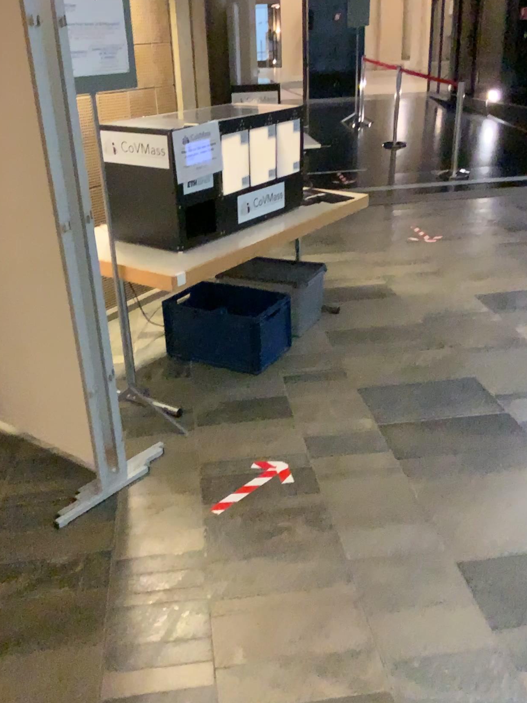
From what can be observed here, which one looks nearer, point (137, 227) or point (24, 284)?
point (24, 284)

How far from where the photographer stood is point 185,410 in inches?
126

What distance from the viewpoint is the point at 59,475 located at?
2.74 meters

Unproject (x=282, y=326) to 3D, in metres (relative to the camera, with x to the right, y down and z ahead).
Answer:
(0.10, -0.13, 3.61)

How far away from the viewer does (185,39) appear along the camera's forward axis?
4.36 meters

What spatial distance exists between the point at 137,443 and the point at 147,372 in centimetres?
66

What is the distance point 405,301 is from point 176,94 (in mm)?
1994

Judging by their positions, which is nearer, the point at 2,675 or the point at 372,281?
the point at 2,675

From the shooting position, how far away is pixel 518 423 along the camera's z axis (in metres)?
2.99

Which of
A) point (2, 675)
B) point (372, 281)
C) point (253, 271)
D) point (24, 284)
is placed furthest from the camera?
point (372, 281)

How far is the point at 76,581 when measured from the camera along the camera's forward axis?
2.21 metres

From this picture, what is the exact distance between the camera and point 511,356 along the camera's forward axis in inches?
142

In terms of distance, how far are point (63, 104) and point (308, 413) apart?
168 cm

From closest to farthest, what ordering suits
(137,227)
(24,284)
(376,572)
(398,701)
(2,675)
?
(398,701), (2,675), (376,572), (24,284), (137,227)

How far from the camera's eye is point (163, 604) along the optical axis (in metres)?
2.10

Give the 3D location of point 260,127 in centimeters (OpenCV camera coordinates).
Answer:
(-2, -109, 329)

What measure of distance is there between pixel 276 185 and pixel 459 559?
81.2 inches

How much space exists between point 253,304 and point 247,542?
160cm

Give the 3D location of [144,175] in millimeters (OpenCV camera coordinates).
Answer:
(-510, -751, 2899)

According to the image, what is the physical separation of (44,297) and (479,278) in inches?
128

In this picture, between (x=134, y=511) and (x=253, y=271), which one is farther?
(x=253, y=271)

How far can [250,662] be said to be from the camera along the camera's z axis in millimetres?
1902

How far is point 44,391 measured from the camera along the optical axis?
260 cm
